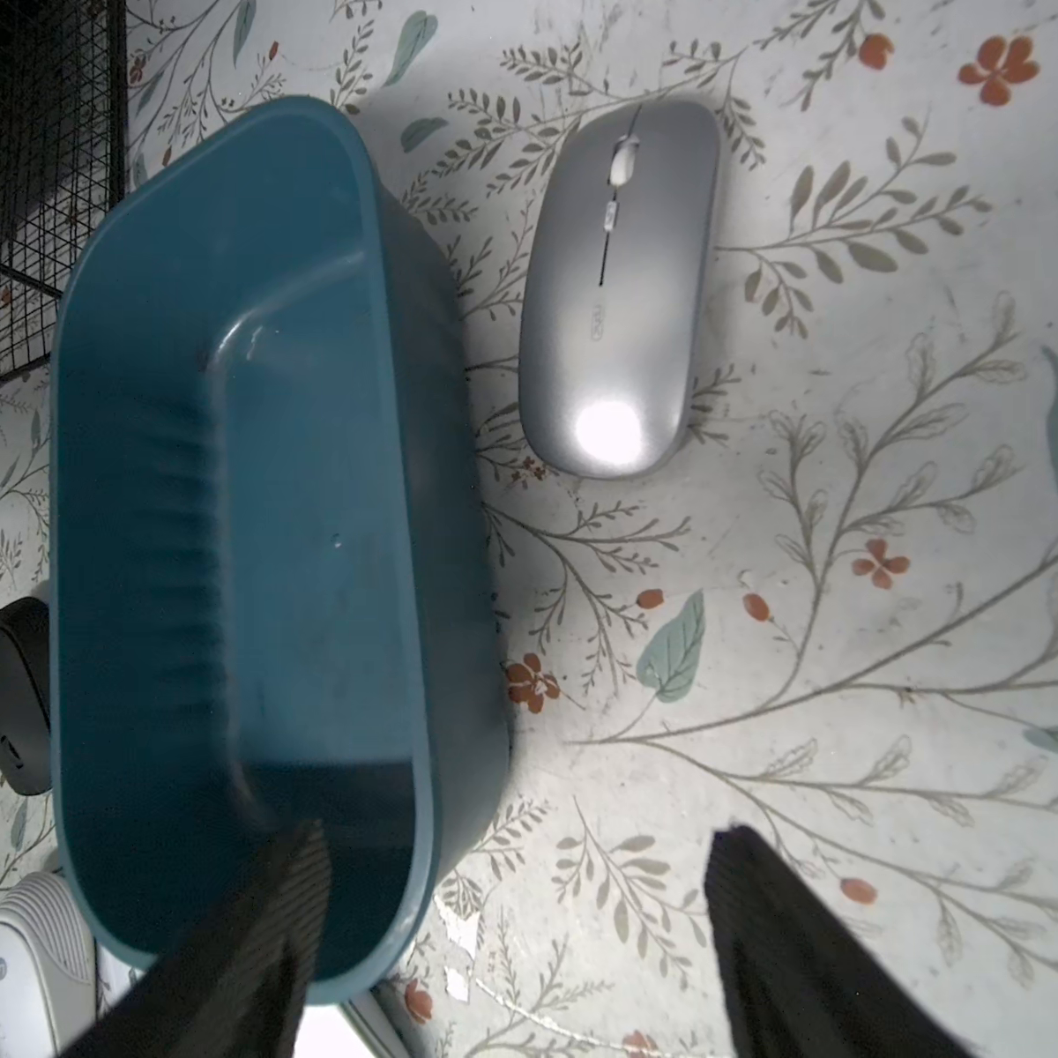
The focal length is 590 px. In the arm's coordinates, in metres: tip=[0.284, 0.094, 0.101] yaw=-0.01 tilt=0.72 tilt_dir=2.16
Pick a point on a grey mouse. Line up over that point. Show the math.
Grey mouse: at (620, 251)
Where the gripper would land: (665, 730)
Error right in the picture ~ -0.006 m
Error up in the picture ~ 0.134 m
Picture right, in the arm's axes = (cos(yaw), sin(yaw)) = (cos(-0.01), sin(-0.01)) = (1.000, -0.010)
Picture up, in the arm's axes = (-sin(yaw), cos(yaw)) = (0.010, 1.000)
Move = error right * picture right + error up * picture up = -0.006 * (1.000, -0.010) + 0.134 * (0.010, 1.000) = (-0.005, 0.134) m
Goal = tip + move = (0.284, 0.094) + (-0.005, 0.134) = (0.279, 0.228) m
Distance to move = sqrt((-0.005)**2 + 0.134**2) = 0.134 m
Lined up already (within 0.02 m)? 0.134 >= 0.02, so no
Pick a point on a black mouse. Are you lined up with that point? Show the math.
Black mouse: at (9, 644)
Where the gripper would land: (665, 730)
Error right in the picture ~ -0.334 m
Error up in the picture ~ 0.011 m
Picture right, in the arm's axes = (cos(yaw), sin(yaw)) = (cos(-0.01), sin(-0.01)) = (1.000, -0.010)
Picture up, in the arm's axes = (-sin(yaw), cos(yaw)) = (0.010, 1.000)
Move = error right * picture right + error up * picture up = -0.334 * (1.000, -0.010) + 0.011 * (0.010, 1.000) = (-0.334, 0.014) m
Goal = tip + move = (0.284, 0.094) + (-0.334, 0.014) = (-0.050, 0.108) m
Distance to move = sqrt((-0.334)**2 + 0.014**2) = 0.334 m
Lined up (within 0.02 m)? 0.334 >= 0.02, so no
